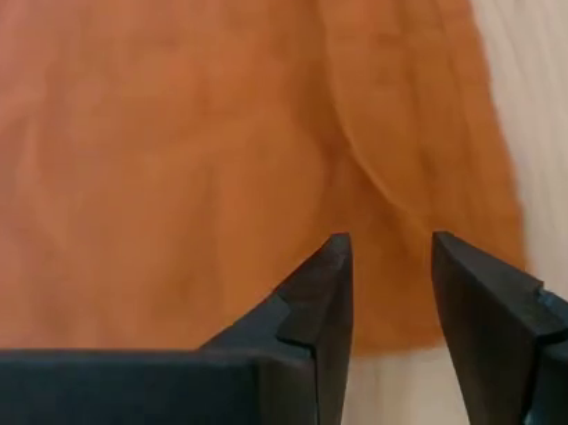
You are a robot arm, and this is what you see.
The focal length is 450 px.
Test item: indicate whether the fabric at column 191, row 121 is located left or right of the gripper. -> left
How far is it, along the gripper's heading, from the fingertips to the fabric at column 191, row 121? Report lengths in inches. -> 3.0
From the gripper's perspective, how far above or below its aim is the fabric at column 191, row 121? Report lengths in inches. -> up by 0.7
